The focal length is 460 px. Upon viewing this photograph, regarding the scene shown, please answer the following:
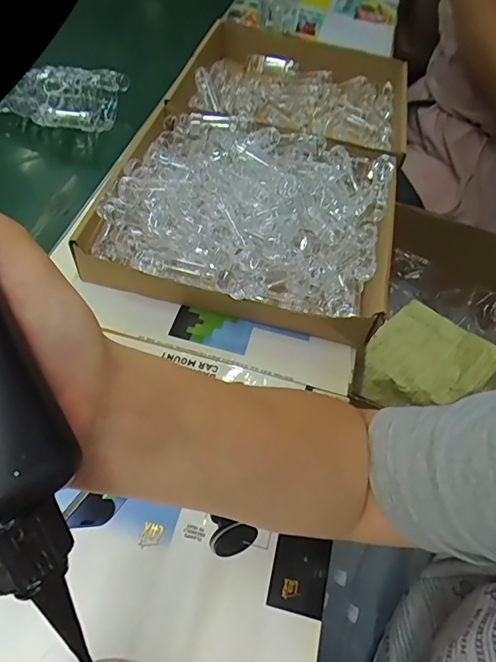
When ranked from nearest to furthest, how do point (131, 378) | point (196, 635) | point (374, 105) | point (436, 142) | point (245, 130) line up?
point (131, 378) < point (196, 635) < point (245, 130) < point (374, 105) < point (436, 142)

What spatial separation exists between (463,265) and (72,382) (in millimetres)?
757

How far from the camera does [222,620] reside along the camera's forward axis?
31.5 cm

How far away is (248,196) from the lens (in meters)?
0.47

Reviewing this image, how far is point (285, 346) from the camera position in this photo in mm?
454

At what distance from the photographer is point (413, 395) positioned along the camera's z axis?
649 mm

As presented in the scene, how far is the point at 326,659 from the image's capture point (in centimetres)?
45.2

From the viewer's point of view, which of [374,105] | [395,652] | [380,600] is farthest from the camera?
[374,105]

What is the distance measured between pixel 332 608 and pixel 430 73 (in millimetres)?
922

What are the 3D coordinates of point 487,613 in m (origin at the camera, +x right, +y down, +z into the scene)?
(0.135, 0.159, 0.258)

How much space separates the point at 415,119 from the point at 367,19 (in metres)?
0.33

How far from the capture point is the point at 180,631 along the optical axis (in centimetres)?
30.9

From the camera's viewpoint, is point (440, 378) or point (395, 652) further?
point (440, 378)

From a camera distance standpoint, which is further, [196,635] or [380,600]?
[380,600]

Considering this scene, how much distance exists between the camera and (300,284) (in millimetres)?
454

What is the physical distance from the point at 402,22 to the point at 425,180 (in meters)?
0.89

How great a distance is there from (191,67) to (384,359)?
50.6 centimetres

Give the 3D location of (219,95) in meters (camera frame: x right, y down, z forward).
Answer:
(-0.043, -0.359, 0.702)

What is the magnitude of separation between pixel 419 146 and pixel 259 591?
2.710 feet

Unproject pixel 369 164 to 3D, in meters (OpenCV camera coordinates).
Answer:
(0.154, -0.211, 0.584)

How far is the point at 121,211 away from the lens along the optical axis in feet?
1.47

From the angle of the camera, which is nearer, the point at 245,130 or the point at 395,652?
the point at 395,652

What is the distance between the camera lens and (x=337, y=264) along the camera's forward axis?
42.5cm
